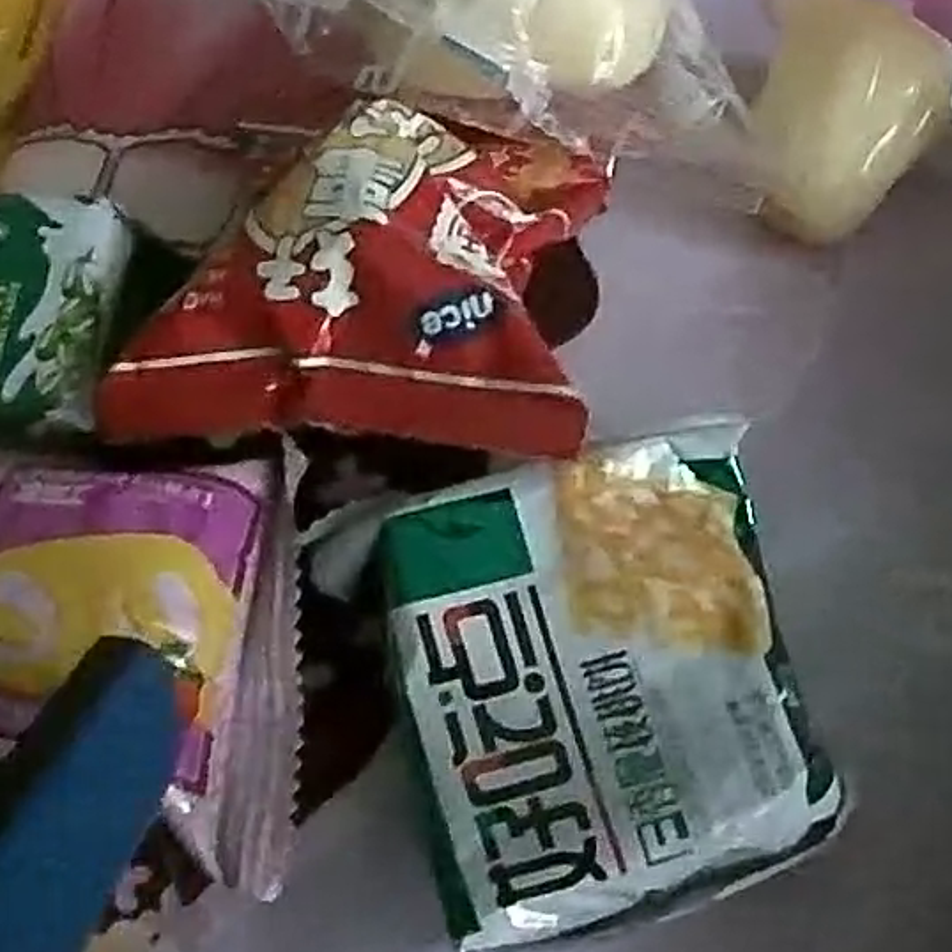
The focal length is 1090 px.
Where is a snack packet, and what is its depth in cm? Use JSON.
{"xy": [600, 696], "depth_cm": 13.8}
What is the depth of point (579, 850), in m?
0.128
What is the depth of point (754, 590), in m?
0.147
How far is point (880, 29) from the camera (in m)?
0.182
